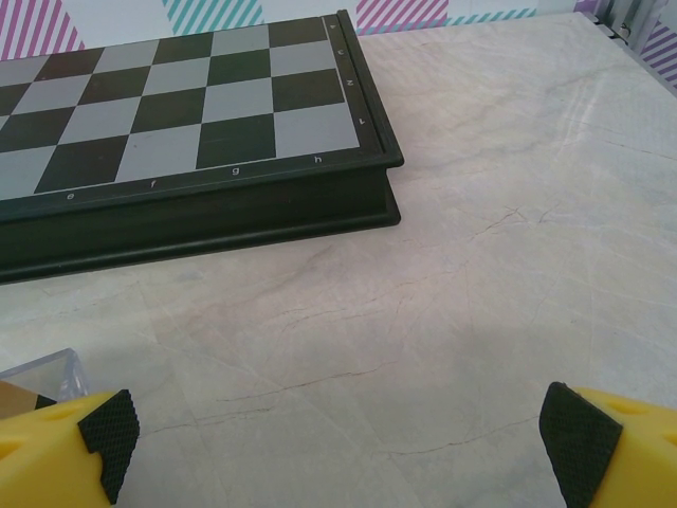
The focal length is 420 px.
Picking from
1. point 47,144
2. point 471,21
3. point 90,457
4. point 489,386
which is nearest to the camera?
point 90,457

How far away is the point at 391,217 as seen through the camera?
222 mm

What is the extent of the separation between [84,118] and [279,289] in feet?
0.512

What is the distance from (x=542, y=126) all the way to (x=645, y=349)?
0.160m

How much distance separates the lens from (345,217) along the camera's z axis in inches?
8.69

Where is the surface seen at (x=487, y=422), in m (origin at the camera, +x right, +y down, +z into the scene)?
(0.058, 0.063, 0.155)

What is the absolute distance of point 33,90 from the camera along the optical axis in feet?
0.866

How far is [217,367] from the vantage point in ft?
0.586

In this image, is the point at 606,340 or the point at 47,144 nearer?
the point at 606,340

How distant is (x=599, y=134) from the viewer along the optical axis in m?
0.259

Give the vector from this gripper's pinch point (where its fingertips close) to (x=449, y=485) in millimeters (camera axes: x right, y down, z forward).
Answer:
(39, 44, 50)

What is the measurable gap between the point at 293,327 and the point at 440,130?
6.69 inches

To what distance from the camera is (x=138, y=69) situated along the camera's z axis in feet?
0.885

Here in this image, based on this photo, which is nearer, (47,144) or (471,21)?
(47,144)

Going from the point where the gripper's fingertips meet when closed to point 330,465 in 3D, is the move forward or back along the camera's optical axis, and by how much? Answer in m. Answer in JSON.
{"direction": "forward", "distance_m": 0.057}

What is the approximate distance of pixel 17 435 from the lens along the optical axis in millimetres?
71

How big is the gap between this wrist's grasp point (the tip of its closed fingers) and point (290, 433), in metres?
0.076

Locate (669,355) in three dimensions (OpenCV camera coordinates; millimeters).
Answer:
(135, 40, 165)

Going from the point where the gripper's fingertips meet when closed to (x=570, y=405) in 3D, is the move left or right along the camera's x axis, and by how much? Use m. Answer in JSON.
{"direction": "right", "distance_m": 0.046}

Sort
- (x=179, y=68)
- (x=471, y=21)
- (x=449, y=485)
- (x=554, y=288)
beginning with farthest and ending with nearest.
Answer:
(x=471, y=21) > (x=179, y=68) > (x=554, y=288) > (x=449, y=485)

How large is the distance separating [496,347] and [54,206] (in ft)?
0.683

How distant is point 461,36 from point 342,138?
0.765ft

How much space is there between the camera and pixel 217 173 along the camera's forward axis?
19.5 centimetres

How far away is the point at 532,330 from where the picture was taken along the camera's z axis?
17.7 centimetres

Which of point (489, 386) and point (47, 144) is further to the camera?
point (47, 144)

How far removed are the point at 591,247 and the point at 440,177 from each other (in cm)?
8.7

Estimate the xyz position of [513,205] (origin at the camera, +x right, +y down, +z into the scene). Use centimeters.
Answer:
(9.8, -2.7, 22.5)
